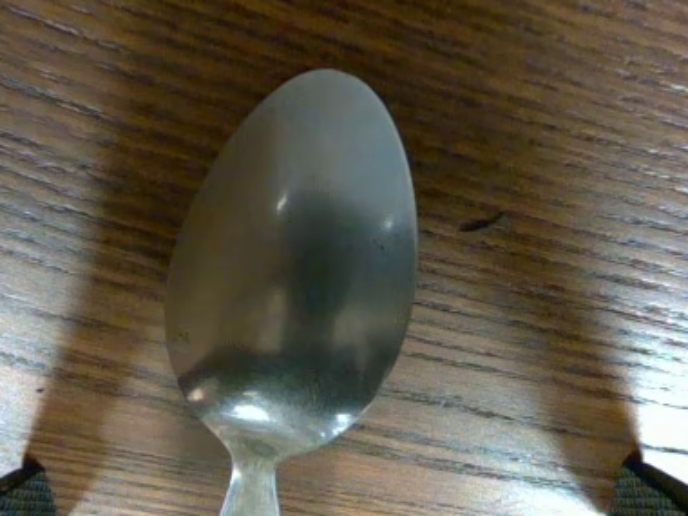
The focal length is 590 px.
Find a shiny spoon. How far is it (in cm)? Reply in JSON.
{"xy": [292, 267], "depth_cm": 6.4}
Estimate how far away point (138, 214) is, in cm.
7.4
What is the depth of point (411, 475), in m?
0.095
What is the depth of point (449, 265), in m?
0.077
